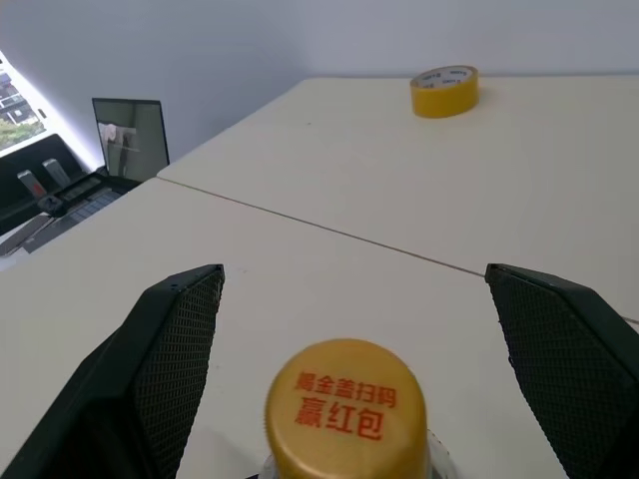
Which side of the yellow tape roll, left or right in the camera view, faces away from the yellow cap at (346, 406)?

right

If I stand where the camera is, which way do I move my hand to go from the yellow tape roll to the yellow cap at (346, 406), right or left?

left

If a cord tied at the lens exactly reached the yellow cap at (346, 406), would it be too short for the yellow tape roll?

yes

